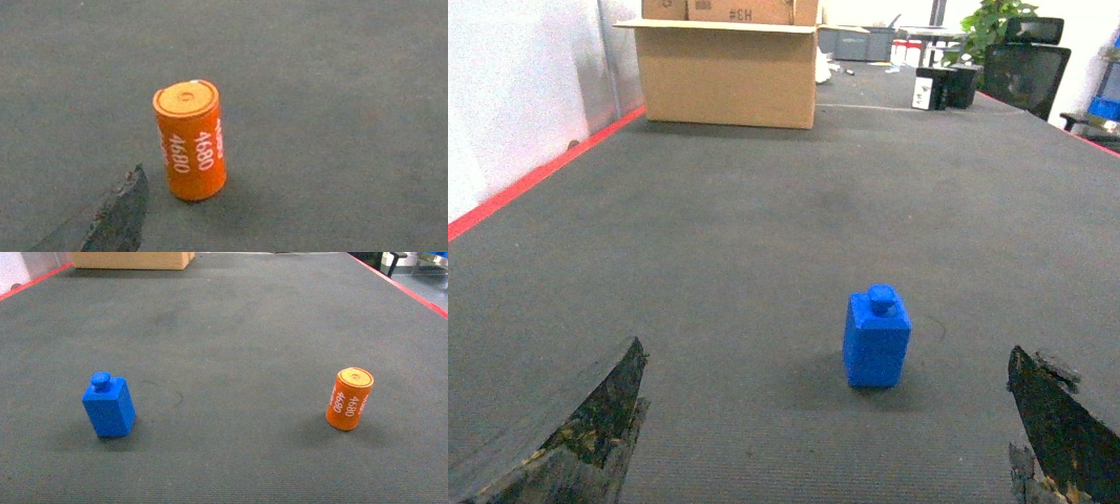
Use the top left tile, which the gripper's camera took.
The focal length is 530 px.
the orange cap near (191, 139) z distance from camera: 0.365 metres
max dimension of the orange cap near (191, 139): 0.089 metres
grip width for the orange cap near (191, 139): 0.042 metres
